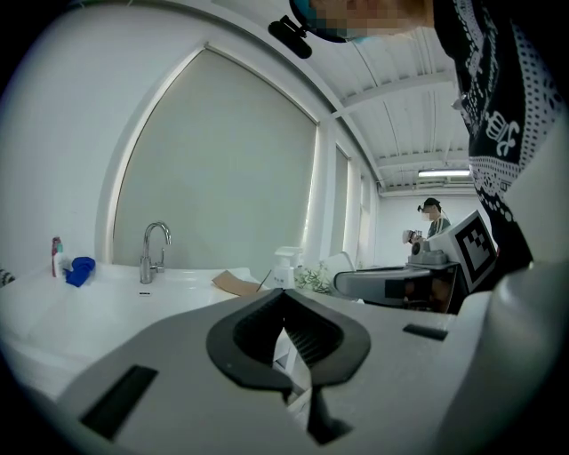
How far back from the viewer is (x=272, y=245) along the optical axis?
3.800 feet

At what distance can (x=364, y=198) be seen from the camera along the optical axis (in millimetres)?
2792

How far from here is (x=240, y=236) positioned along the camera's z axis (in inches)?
36.87

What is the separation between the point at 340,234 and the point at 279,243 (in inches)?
54.20

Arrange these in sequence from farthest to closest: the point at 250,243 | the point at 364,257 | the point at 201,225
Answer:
the point at 364,257 > the point at 250,243 > the point at 201,225

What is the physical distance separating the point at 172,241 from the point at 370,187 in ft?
11.355

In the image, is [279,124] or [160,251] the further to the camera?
[279,124]

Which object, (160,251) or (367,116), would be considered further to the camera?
(367,116)

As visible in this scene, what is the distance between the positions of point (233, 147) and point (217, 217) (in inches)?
20.86

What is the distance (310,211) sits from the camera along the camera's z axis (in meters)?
1.470

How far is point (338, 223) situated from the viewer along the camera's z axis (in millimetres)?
2095

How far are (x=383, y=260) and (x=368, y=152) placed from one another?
2627mm

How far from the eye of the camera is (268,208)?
1.113 m

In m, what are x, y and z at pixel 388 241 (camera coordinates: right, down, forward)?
(2.703, 0.391, 2.874)

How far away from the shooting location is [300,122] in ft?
4.696

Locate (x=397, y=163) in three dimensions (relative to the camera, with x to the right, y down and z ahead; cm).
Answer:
(257.4, -139.5, 228.3)

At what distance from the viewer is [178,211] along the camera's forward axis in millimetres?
641

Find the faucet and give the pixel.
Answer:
(147, 268)
